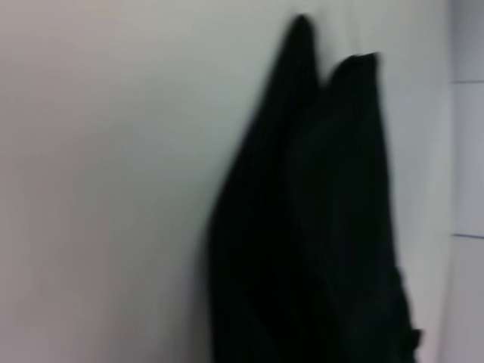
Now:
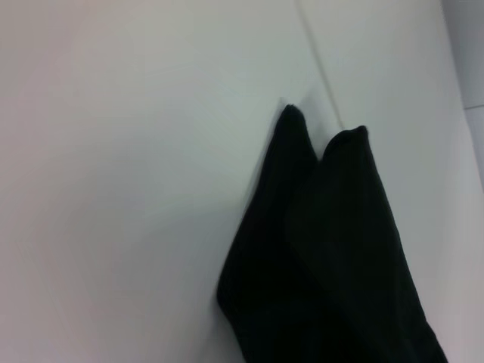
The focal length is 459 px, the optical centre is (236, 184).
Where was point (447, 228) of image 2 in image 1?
[420, 185]
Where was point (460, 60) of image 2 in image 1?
[455, 28]
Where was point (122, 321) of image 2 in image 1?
[147, 156]
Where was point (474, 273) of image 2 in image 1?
[433, 236]
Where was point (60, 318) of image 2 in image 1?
[91, 126]
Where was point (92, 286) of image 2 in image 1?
[124, 106]
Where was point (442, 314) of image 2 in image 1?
[404, 263]
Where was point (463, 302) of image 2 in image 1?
[421, 258]
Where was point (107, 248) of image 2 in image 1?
[140, 72]
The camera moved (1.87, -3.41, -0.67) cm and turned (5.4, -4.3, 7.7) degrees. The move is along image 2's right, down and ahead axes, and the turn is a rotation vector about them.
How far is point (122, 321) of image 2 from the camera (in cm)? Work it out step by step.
Same point in image 1: (147, 156)
Lens distortion: small
Corrected for the turn = (147, 156) rotated by (-5.4, 4.3, -7.7) degrees = (182, 209)
Disparity in y = 209 - 321 = -112 px
Pixels from centre = 209 - 184 = 25 px
Depth = (focal length * move down - pixels from centre * move ahead) / disparity = (459 * (-3.41) - 25 * (-0.67)) / (-112) = (-1565.19 - (-16.75)) / (-112) = -1548.44 / (-112) = 13.8 cm
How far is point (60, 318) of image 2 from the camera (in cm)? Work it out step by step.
Same point in image 1: (91, 126)
Lens distortion: small
Corrected for the turn = (91, 126) rotated by (-5.4, 4.3, -7.7) degrees = (125, 187)
Disparity in y = 187 - 318 = -131 px
Pixels from centre = 187 - 184 = 3 px
Depth = (focal length * move down - pixels from centre * move ahead) / disparity = (459 * (-3.41) - 3 * (-0.67)) / (-131) = (-1565.19 - (-2.01)) / (-131) = -1563.18 / (-131) = 11.9 cm
